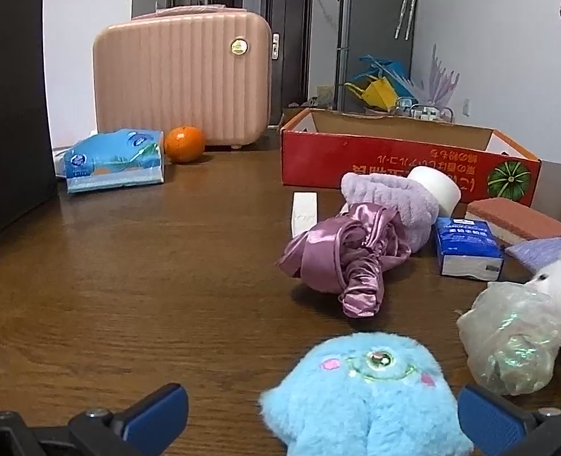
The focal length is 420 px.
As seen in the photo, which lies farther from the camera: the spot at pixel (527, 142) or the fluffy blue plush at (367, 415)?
That would be the spot at pixel (527, 142).
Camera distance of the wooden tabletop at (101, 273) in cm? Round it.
It's 34 centimetres away.
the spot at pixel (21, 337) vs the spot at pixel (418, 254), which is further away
My answer is the spot at pixel (418, 254).
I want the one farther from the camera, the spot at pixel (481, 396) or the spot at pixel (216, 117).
The spot at pixel (216, 117), by depth.
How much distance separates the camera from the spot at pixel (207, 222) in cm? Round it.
I'd estimate 43 centimetres.
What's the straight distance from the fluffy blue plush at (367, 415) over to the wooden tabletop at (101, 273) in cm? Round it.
The distance is about 26 centimetres.
